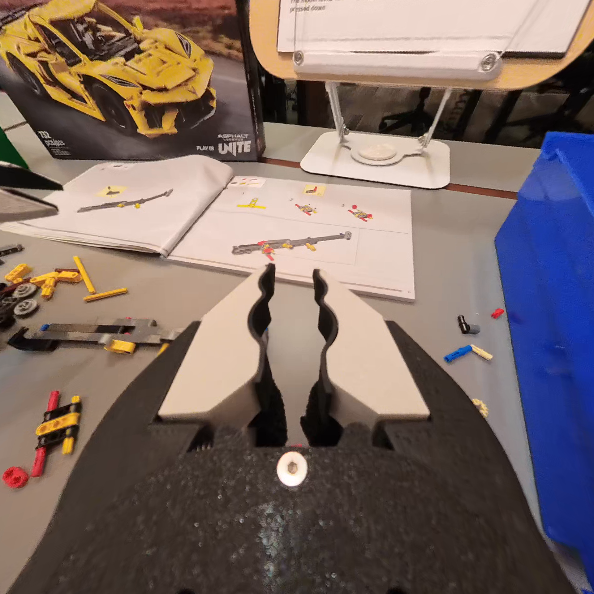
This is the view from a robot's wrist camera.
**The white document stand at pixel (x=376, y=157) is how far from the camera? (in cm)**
I'd say 39.5 cm.

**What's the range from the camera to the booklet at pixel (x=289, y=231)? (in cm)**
30.0 cm or so.

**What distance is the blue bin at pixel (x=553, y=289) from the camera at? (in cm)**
It's 16.6 cm away.

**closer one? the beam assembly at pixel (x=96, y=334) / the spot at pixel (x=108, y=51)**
The beam assembly at pixel (x=96, y=334) is in front.

